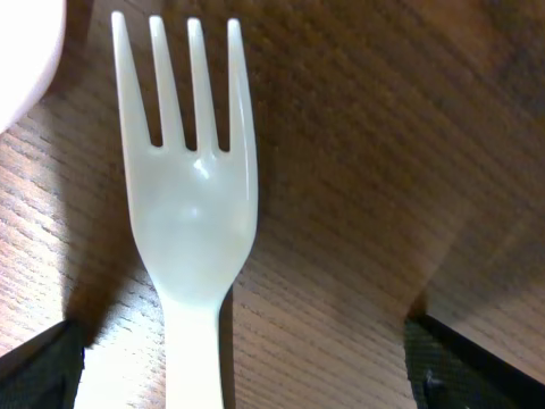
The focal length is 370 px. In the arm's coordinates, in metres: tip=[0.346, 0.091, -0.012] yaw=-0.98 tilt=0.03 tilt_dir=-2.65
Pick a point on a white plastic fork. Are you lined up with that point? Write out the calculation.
White plastic fork: at (191, 188)
Where the gripper would land: (250, 328)
Gap right in the picture: about -0.012 m
Gap up in the picture: about 0.042 m
Picture right, in the arm's axes = (cos(yaw), sin(yaw)) = (cos(-0.98), sin(-0.98)) = (0.557, -0.830)
Picture up, in the arm's axes = (-sin(yaw), cos(yaw)) = (0.830, 0.557)
Move = gap right * picture right + gap up * picture up = -0.012 * (0.557, -0.830) + 0.042 * (0.830, 0.557) = (0.028, 0.033) m
Target = tip + move = (0.346, 0.091) + (0.028, 0.033) = (0.374, 0.124) m
Length of the move = sqrt(0.028^2 + 0.033^2) = 0.043 m
Lined up (within 0.02 m)? 0.043 >= 0.02, so no
